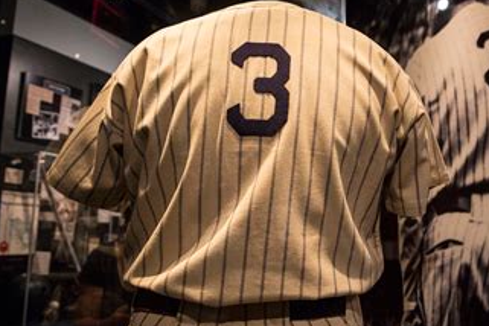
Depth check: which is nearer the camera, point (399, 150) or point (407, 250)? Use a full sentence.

In the comparison between point (399, 150) and point (407, 250), the closer to the camera is point (399, 150).

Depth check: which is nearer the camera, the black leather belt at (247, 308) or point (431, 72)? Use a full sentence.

In the comparison between the black leather belt at (247, 308) and point (431, 72), the closer to the camera is the black leather belt at (247, 308).

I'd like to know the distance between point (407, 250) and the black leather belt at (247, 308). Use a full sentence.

The estimated distance from the black leather belt at (247, 308) to point (407, 250) is 1.02 metres.

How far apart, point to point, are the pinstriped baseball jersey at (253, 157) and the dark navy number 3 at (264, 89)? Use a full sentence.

Taking depth into account, the pinstriped baseball jersey at (253, 157) and the dark navy number 3 at (264, 89) are 0.14 metres apart.

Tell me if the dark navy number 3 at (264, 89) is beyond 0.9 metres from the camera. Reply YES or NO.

YES

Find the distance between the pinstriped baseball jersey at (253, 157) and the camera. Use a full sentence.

From the lens, the pinstriped baseball jersey at (253, 157) is about 1.80 metres away.

